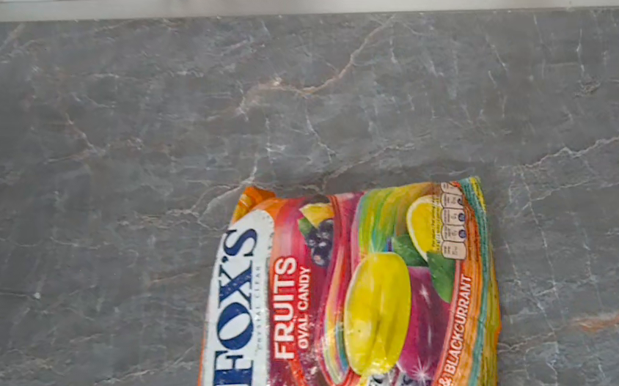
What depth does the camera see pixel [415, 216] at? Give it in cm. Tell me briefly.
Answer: Looks like 23.5 cm.
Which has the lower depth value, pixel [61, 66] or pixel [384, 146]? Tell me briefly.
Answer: pixel [384, 146]
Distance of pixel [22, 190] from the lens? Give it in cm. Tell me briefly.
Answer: 38.4 cm from the camera.
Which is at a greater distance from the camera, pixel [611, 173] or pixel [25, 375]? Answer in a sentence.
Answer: That would be pixel [25, 375].
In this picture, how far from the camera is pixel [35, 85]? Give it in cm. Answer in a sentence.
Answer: I'd estimate 42.0 cm.
